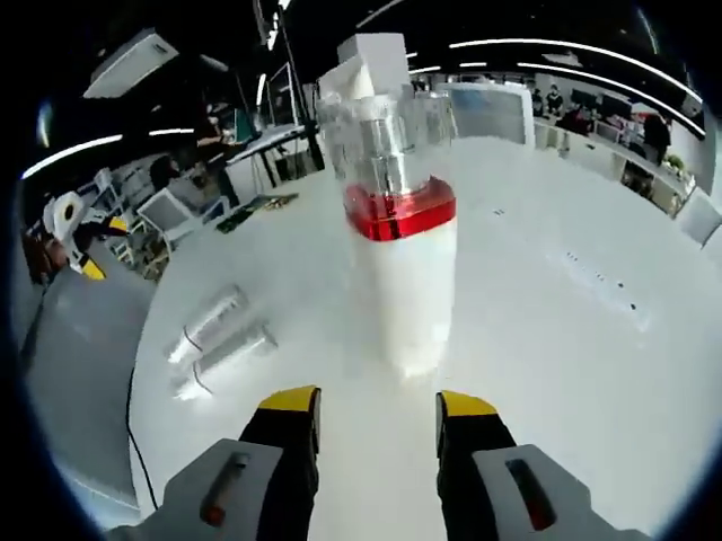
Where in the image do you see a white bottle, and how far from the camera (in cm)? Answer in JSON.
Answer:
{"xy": [402, 242], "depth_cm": 7.8}

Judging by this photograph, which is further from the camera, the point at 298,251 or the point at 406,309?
the point at 298,251

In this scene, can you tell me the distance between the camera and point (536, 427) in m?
0.111

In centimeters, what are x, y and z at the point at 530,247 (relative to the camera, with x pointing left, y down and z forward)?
(-18.3, -4.2, 23.9)

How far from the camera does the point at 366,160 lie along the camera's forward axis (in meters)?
0.070

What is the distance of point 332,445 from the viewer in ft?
0.429

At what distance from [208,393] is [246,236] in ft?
0.955

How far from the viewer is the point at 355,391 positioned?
15.9 centimetres

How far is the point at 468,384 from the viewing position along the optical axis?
0.484 ft

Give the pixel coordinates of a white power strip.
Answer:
[609, 291]

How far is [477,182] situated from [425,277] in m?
0.397

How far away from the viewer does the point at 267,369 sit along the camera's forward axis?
181mm

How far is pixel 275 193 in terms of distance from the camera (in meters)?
0.521

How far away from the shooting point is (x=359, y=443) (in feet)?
0.429

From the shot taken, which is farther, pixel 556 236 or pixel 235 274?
pixel 235 274

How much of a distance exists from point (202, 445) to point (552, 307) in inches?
13.29

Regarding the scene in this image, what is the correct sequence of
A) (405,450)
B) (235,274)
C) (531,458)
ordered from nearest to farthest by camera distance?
(531,458) < (405,450) < (235,274)

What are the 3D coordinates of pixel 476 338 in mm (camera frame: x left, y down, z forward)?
(-79, 44, 173)

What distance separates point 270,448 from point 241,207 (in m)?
0.588
